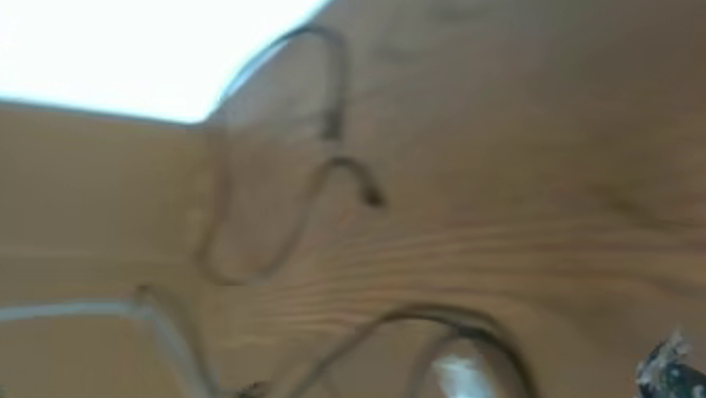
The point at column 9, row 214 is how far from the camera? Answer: 0.906 metres
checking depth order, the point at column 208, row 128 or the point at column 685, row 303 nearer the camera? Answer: the point at column 685, row 303
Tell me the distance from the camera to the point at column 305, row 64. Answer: 0.765 metres
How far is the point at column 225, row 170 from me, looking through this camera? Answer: 0.955 metres
